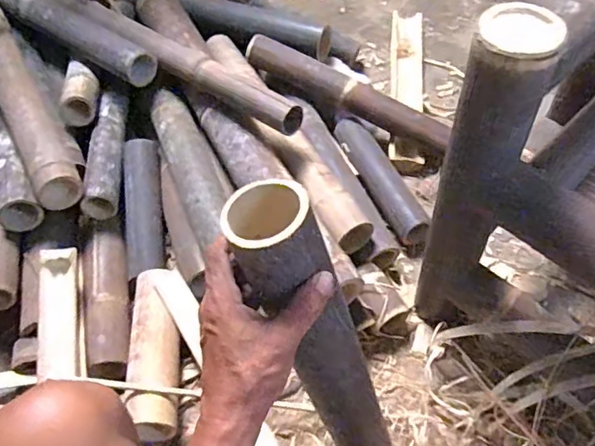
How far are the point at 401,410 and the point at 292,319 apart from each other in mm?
439

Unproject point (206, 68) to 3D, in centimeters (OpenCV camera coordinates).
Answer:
(-14.7, -25.0, 88.8)

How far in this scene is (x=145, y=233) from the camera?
2.925 feet

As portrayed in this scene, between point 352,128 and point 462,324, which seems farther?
point 352,128

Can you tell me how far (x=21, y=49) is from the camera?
0.968 m

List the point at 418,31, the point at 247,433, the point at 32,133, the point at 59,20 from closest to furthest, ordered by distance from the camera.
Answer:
the point at 247,433, the point at 32,133, the point at 59,20, the point at 418,31

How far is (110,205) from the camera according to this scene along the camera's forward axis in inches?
34.71

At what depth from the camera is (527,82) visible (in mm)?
457

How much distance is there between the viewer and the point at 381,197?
940mm

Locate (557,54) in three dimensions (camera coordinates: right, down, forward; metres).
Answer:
(0.213, -0.138, 0.448)

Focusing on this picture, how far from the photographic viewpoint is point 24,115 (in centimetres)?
87.1

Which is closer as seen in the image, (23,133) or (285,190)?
(285,190)

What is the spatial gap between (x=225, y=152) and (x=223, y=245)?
0.491m

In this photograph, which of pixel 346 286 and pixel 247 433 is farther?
pixel 346 286

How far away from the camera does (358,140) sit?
102.1 centimetres

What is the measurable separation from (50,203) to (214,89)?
0.308 metres

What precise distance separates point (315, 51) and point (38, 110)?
50.9 cm

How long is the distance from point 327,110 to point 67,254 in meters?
0.522

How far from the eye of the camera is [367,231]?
0.821 meters

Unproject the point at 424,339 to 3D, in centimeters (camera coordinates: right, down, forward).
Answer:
(19.2, 17.5, 82.2)

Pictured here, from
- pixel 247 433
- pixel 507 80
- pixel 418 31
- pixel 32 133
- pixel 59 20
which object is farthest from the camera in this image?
pixel 418 31

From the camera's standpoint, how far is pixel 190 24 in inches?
41.60

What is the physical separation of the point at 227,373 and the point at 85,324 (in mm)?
456
